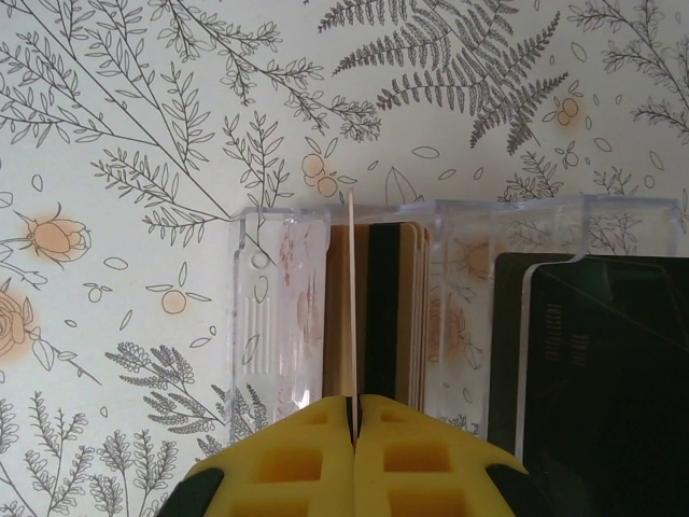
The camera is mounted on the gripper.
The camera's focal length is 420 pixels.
Prompt: What's the camera's distance to the surface at 283,422 in inches?
Response: I'd say 3 inches.

Prompt: What's the camera's distance to the surface at 575,345 in inches?
Response: I'd say 4 inches.

Prompt: What's the camera's distance to the surface at 533,236 in inches?
Response: I'd say 8 inches.

Prompt: What's the camera's distance to the surface at 60,458 in inches?
Response: I'd say 6 inches.

Prompt: What's the camera's distance to the surface at 487,176 in inches?
Response: I'd say 7 inches.

Prompt: What's the camera's distance to the surface at 581,405 in inches?
Response: I'd say 4 inches.

